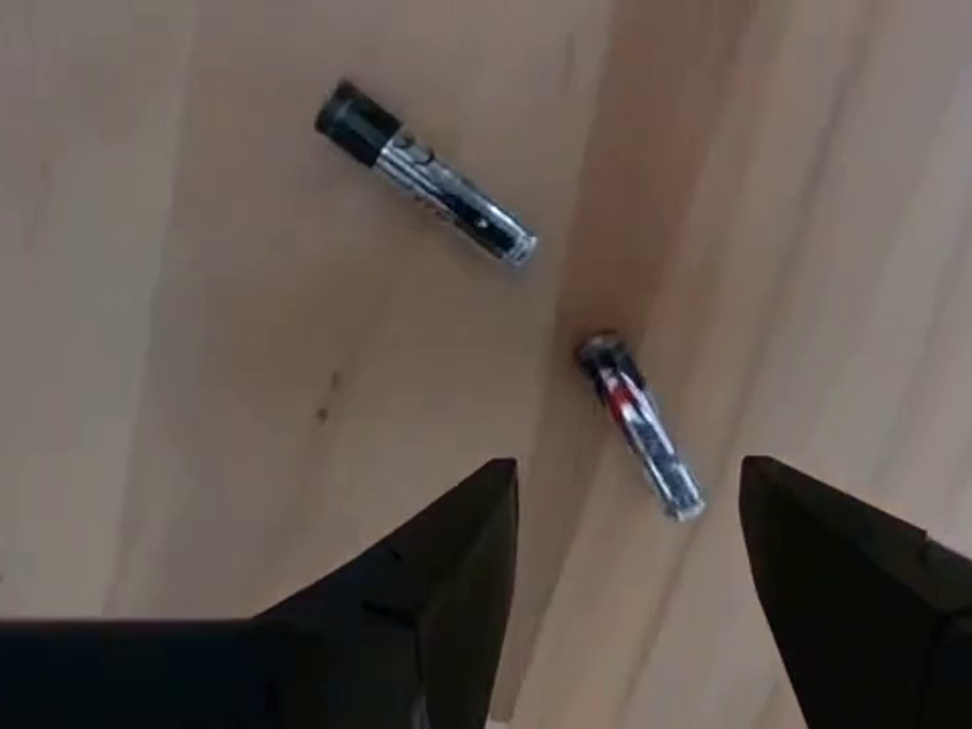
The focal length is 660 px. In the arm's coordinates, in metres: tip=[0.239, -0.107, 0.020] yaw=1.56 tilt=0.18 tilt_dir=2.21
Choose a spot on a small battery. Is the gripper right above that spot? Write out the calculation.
Small battery: pixel (359, 124)
Where the gripper would land: (592, 423)
Offset right in the image ≈ -0.042 m
Offset up in the image ≈ 0.057 m
Image right, in the arm's axes = (cos(yaw), sin(yaw)) = (cos(1.56), sin(1.56)) = (0.011, 1.000)
Image up, in the arm's axes = (-sin(yaw), cos(yaw)) = (-1.000, 0.011)
Move = offset right × image right + offset up × image up = -0.042 × (0.011, 1.000) + 0.057 × (-1.000, 0.011) = (-0.057, -0.041) m
Goal = tip + move = (0.239, -0.107) + (-0.057, -0.041) = (0.182, -0.148) m
Length of the move = √((-0.057)² + (-0.041)²) = 0.070 m
Lined up (within 0.02 m)? 0.070 ≥ 0.02, so no
